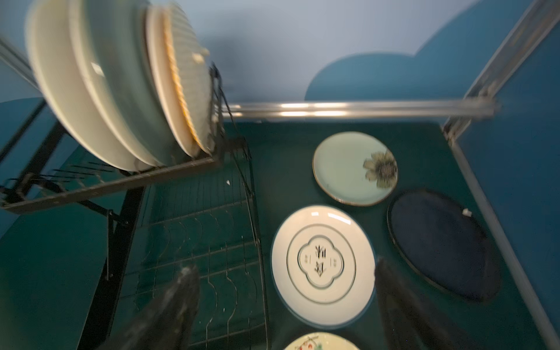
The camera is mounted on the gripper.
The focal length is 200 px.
How far back from the dark navy plate @ column 442, row 242 is the spot at pixel column 321, row 39 along the optical axis? In cm, please. Round it.
Looks like 6 cm.
Distance from camera to the white plate @ column 322, row 297: does it exceed 20 cm? (yes/no)
yes
what is distance of the pale green flower plate @ column 348, row 169 to the camera
In cm, please. Round it.
Approximately 48 cm.
Guess how far the spot at pixel column 271, row 199 is from the lens. In cm, please. Round it.
I'd say 47 cm.
Could you estimate how far the spot at pixel column 121, row 291 is from the camera? In cm, please. Round it.
It's about 40 cm away.
